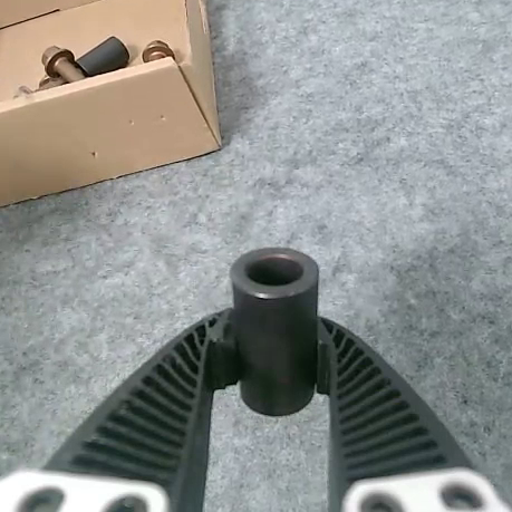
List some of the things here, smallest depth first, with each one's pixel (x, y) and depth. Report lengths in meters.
- brown metal bolt: [58, 63]; 0.315 m
- brown metal bolt: [156, 49]; 0.329 m

